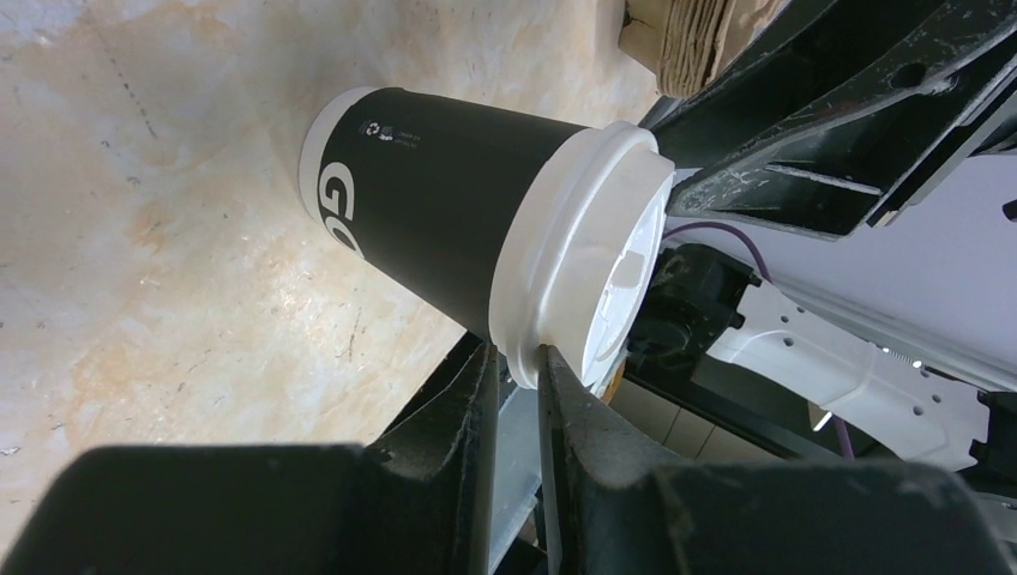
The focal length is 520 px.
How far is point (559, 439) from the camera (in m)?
0.082
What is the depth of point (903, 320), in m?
0.717
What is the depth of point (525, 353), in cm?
14.1
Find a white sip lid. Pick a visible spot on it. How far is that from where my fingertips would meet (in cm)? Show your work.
Where the fingertips would meet: at (517, 355), depth: about 14.9 cm
White sip lid: at (573, 270), depth: about 13.2 cm
Forward = object depth - fingertip depth = 13.2 - 14.9 = -1.7 cm
Right of the fingertips: about 1.4 cm
Down from the fingertips: about -2.4 cm
Distance = sqrt(forward^2 + right^2 + down^2) = sqrt((-1.7)^2 + 1.4^2 + (-2.4)^2) = 3.3 cm
